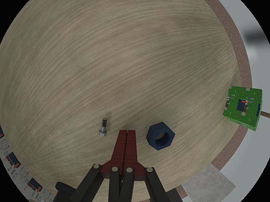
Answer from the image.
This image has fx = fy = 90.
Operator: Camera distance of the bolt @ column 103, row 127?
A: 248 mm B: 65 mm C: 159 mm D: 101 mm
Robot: D
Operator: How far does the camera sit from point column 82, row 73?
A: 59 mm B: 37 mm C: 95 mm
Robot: C
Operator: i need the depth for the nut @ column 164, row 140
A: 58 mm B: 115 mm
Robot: B
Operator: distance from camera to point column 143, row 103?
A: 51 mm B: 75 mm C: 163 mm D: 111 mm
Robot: D
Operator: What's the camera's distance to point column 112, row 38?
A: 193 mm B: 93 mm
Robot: B
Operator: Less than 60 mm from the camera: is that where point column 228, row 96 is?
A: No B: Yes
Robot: A
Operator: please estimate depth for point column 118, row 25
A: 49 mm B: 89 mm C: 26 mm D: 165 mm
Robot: B
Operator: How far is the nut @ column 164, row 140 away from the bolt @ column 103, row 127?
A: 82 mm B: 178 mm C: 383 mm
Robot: A
